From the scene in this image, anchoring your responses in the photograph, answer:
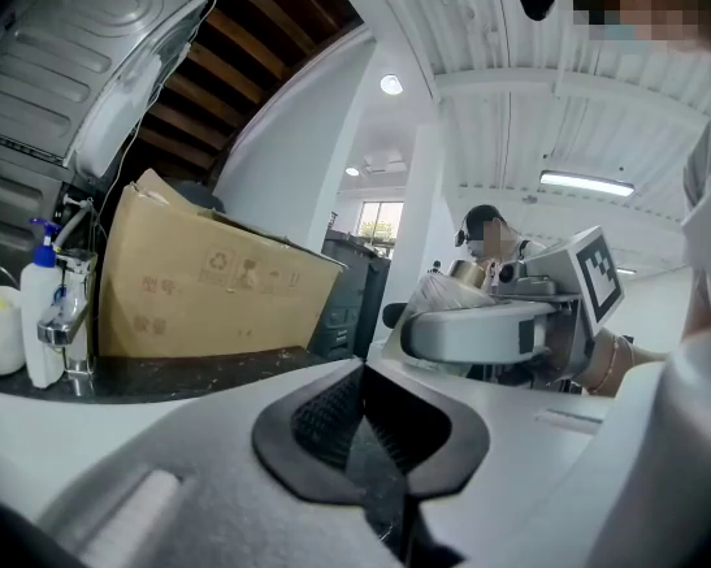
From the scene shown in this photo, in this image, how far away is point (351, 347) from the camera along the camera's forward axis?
1.430 metres

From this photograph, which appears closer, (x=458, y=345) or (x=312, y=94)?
(x=458, y=345)

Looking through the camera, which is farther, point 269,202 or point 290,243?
point 269,202

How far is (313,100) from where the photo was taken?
3.166 ft

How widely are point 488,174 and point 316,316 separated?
306.9cm

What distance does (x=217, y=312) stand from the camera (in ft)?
1.151

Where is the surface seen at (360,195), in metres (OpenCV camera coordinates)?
(0.100, -1.840, 3.820)

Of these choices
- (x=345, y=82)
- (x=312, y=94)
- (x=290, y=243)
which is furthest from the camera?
(x=312, y=94)

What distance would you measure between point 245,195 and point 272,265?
3.832 feet

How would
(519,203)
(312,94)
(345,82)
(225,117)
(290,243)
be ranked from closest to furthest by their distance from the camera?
(290,243) < (345,82) < (312,94) < (225,117) < (519,203)

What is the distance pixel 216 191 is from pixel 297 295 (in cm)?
206.9

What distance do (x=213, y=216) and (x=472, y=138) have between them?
259.3cm

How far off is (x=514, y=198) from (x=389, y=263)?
7.983ft

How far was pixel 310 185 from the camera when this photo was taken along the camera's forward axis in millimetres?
819

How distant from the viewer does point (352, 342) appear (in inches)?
56.47

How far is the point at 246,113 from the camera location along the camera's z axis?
47.97 inches

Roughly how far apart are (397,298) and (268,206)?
1073 millimetres

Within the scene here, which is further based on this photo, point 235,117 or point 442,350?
point 235,117

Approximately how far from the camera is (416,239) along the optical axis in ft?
4.629

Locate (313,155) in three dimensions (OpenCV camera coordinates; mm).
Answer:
(-213, -634, 843)

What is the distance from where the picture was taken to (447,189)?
7.988 ft

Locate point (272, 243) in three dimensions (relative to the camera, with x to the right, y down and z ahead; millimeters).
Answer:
(-177, -83, 393)

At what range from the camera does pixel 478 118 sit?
1.381 meters
